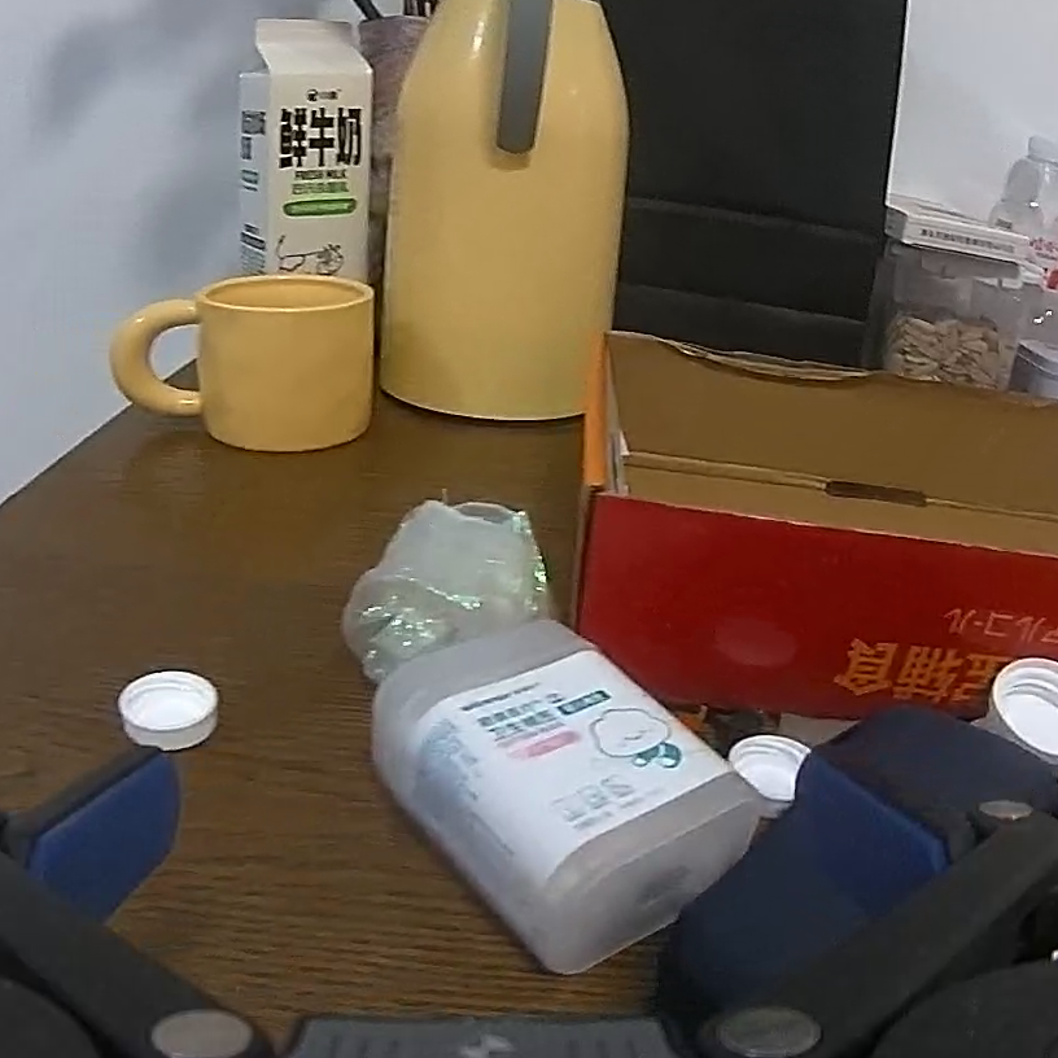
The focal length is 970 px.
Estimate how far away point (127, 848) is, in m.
0.121
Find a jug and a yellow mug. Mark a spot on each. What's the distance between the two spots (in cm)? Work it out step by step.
Jug: at (511, 125), depth: about 47.6 cm
Yellow mug: at (282, 341), depth: about 47.6 cm
Offset in the image plane: about 16.4 cm
Depth offset = 47.6 - 47.6 = 0.0 cm
Total distance = sqrt(offset in the image plane^2 + depth offset^2) = sqrt(16.4^2 + 0.0^2) = 16.4 cm
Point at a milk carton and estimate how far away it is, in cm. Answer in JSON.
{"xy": [310, 96], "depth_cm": 58.0}
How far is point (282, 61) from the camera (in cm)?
57.0
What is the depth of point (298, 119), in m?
0.582
